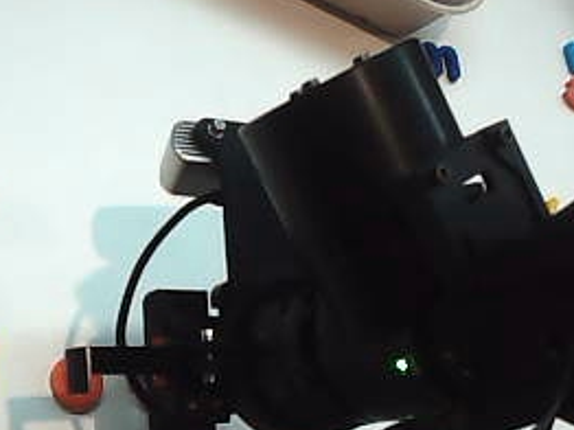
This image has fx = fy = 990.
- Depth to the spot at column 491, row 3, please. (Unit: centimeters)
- 70.9 centimeters
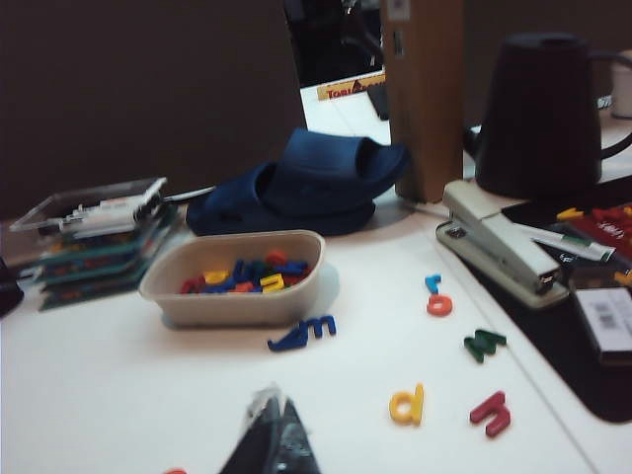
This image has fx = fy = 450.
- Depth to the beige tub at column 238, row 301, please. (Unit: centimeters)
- 41.1 centimeters
